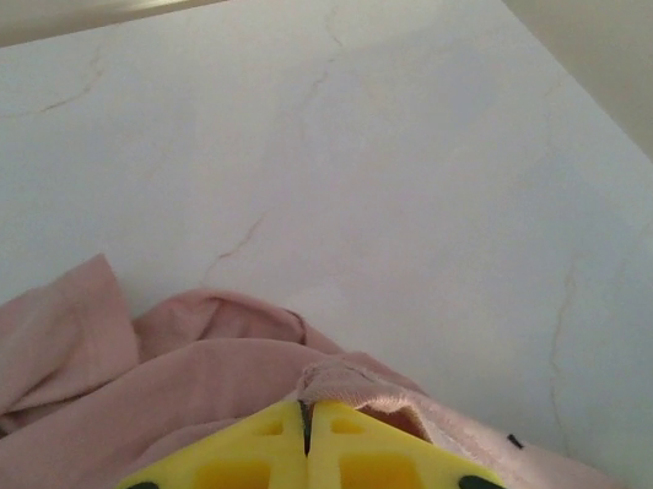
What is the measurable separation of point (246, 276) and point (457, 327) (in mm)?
159

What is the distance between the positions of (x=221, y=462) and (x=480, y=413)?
11.88 inches

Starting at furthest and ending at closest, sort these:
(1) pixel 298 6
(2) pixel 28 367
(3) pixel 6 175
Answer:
1. (1) pixel 298 6
2. (3) pixel 6 175
3. (2) pixel 28 367

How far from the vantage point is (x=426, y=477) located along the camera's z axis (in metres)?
0.065

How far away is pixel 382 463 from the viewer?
2.84 inches

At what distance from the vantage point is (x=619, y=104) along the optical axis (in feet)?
1.933

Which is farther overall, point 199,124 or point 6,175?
point 199,124

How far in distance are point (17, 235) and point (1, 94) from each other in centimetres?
11.6

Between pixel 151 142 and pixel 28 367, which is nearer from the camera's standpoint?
pixel 28 367

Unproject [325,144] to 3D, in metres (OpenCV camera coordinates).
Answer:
(-0.001, -0.083, 0.401)

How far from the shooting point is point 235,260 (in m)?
0.331

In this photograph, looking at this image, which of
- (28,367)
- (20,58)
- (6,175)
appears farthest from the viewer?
(20,58)

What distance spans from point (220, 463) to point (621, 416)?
1.276ft

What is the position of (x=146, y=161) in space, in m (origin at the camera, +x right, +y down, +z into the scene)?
(-0.131, -0.061, 0.345)

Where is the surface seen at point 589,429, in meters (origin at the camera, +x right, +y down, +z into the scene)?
(0.189, 0.133, 0.353)

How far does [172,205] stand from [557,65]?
0.454 meters

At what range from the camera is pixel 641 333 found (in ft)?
1.335

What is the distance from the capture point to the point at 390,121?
433 mm

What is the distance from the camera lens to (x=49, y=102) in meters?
0.342

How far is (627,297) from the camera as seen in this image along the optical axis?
0.421m

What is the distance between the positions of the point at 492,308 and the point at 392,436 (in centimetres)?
32.2

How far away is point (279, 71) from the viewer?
16.61 inches

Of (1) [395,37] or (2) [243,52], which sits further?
(1) [395,37]
